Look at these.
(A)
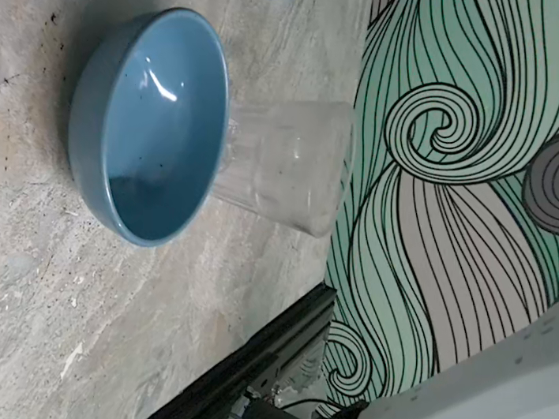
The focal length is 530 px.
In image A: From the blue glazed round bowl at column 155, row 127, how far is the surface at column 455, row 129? ~20.7 inches.
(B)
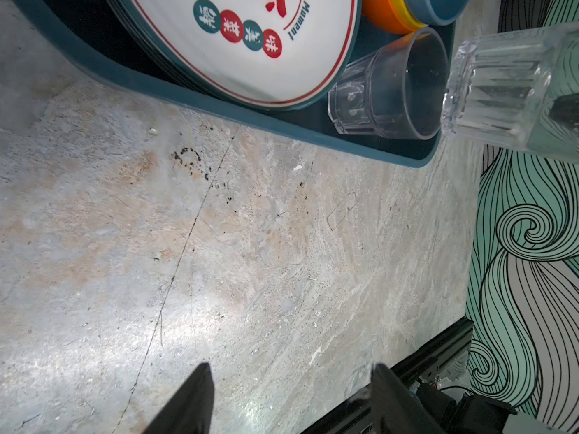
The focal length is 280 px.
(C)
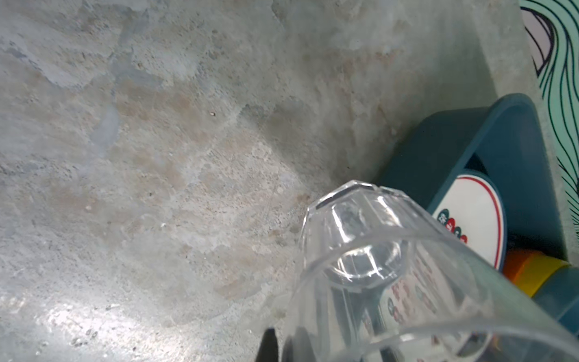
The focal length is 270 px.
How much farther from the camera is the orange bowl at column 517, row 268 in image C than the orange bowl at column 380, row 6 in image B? 2.4 inches.
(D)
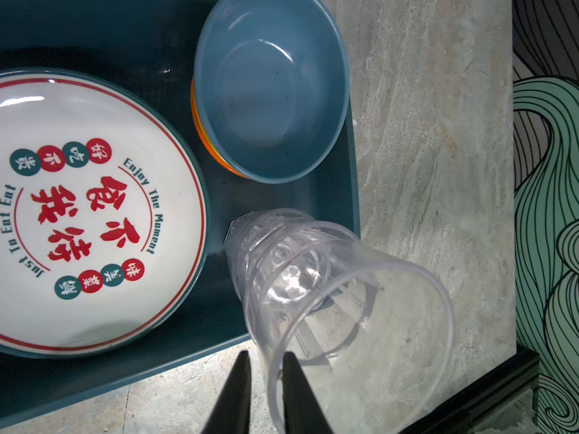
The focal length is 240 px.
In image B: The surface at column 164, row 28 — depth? ~6.0 inches.
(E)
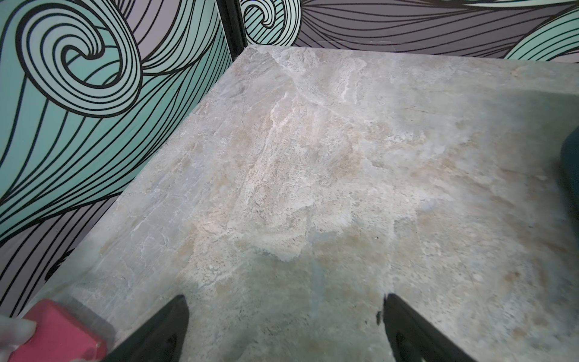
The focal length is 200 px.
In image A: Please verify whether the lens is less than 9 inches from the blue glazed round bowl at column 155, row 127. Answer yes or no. No.
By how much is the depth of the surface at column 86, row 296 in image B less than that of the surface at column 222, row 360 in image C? 1.2 inches.
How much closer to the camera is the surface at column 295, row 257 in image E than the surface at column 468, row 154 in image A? 23.9 inches.
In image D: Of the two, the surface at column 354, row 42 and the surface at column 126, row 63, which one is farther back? The surface at column 354, row 42.
